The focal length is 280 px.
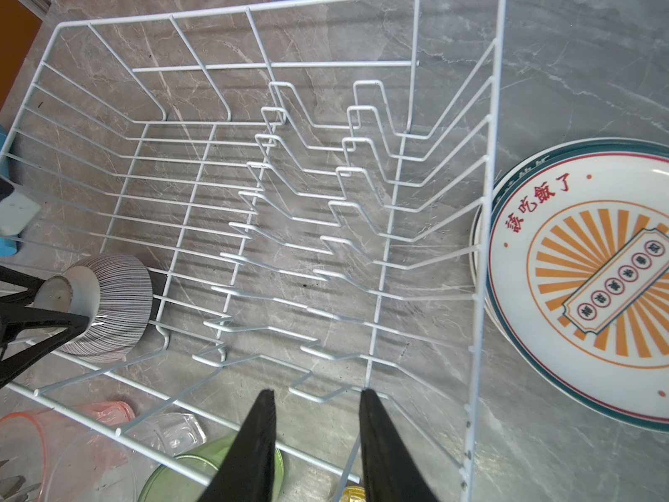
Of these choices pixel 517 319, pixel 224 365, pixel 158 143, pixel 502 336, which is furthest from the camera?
pixel 158 143

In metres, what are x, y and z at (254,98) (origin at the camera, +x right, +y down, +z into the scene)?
(-0.106, -0.188, 0.361)

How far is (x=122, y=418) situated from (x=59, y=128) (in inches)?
17.49

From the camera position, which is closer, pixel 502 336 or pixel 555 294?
pixel 555 294

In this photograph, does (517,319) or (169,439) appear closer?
(517,319)

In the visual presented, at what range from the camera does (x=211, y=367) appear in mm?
296

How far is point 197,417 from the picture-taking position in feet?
0.943

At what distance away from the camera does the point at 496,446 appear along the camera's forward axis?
231mm

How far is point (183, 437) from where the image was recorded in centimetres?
28.3

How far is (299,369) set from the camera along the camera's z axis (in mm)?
258

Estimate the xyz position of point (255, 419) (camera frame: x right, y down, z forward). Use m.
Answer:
(-0.022, 0.043, 0.077)

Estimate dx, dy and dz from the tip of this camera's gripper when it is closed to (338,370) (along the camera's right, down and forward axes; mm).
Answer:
(8, 57, 173)

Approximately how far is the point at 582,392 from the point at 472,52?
12.27 inches

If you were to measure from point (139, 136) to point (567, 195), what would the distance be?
1.671 feet

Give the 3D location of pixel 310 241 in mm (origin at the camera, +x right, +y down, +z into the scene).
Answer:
(-27, -10, 302)

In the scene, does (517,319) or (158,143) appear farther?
(158,143)

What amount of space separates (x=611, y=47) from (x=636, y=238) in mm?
193

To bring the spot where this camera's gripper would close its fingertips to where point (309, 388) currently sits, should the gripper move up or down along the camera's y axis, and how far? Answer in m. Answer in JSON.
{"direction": "down", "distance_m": 0.074}

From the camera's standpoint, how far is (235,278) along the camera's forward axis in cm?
28.7

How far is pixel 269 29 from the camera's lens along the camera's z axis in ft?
1.257

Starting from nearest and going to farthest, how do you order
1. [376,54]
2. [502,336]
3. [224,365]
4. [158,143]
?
[502,336] → [224,365] → [376,54] → [158,143]

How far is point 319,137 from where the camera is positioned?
1.074ft

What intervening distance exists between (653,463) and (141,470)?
1.423 feet

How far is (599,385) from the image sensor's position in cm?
19.3

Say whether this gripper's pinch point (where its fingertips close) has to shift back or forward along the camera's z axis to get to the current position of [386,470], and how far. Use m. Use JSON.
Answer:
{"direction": "back", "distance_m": 0.030}

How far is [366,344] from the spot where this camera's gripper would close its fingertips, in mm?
179

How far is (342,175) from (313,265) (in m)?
0.097
